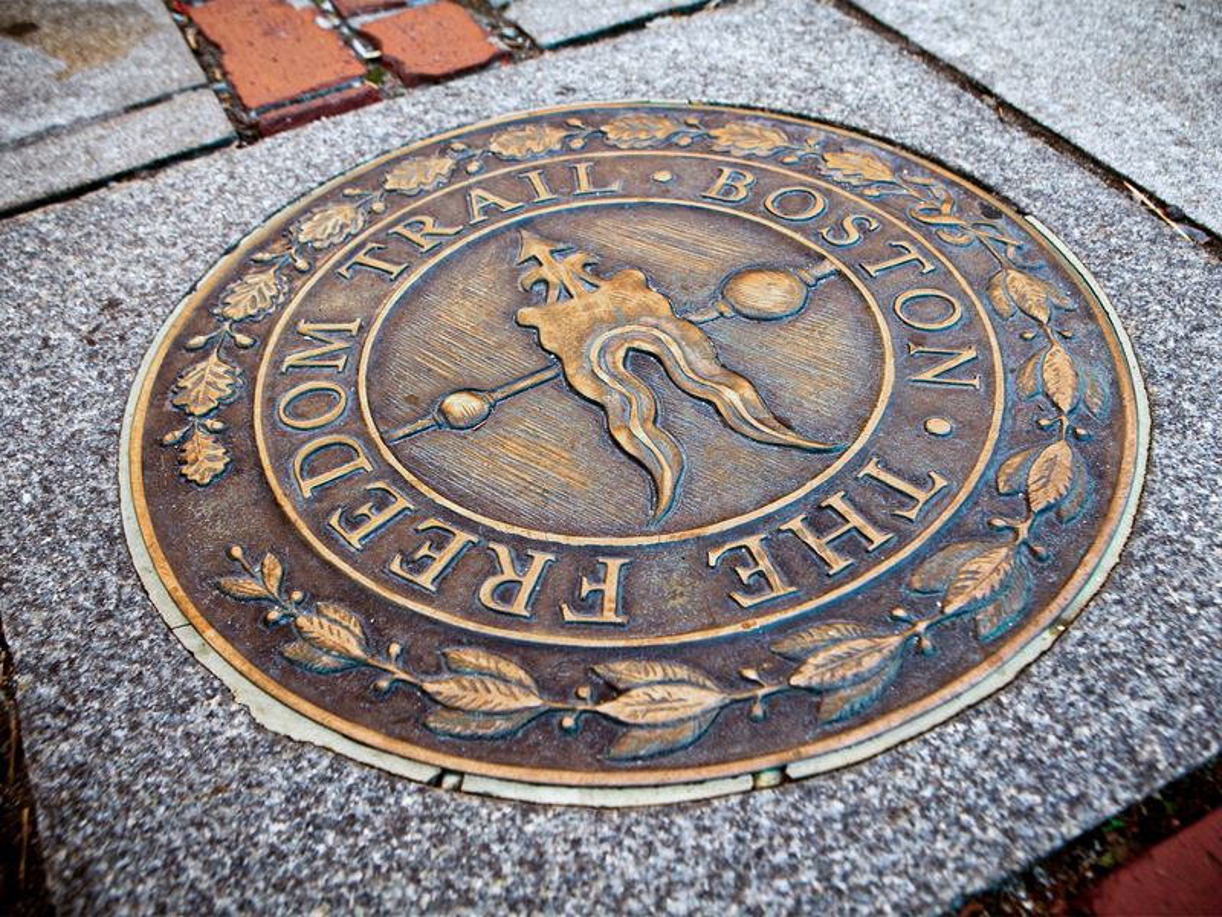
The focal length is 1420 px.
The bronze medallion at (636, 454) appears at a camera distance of 19.4 inches.
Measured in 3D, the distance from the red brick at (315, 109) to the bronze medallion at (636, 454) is 11.1 inches.
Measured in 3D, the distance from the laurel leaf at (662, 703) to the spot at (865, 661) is 2.5 inches.
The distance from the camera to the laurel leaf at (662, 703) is 17.2 inches.
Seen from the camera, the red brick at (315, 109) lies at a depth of 26.3 inches.
